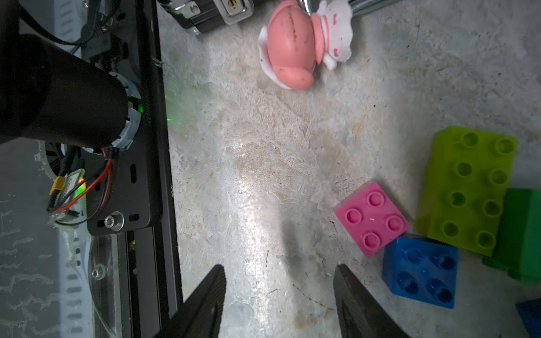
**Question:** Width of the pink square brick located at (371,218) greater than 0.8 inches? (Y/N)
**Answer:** Y

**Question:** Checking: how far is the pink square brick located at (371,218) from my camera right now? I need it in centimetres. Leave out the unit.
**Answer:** 11.4

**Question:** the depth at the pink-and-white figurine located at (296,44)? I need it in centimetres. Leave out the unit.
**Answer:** 11.9

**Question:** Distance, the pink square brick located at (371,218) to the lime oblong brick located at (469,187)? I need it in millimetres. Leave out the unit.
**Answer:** 54

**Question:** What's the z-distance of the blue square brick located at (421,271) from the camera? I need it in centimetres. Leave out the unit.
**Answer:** 10.8

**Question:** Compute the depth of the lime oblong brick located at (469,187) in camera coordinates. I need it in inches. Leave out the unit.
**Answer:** 4.2

